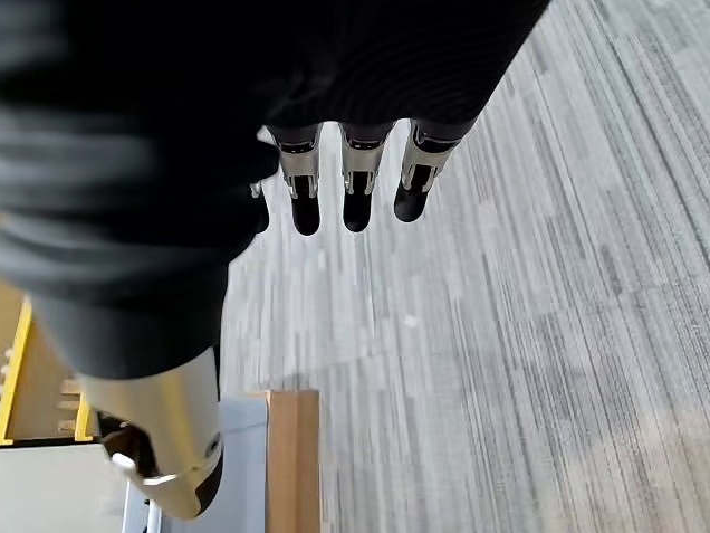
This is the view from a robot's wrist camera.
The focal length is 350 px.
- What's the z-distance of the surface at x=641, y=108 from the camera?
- Around 531 mm.
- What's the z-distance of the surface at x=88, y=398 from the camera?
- Around 57 mm.
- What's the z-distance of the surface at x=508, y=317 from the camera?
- Around 610 mm.
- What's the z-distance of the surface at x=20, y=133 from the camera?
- Around 44 mm.
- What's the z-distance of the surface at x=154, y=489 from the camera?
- Around 68 mm.
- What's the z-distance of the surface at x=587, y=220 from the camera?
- Around 551 mm.
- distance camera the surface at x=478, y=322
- Around 652 mm.
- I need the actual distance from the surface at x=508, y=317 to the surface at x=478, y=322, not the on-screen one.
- Around 57 mm.
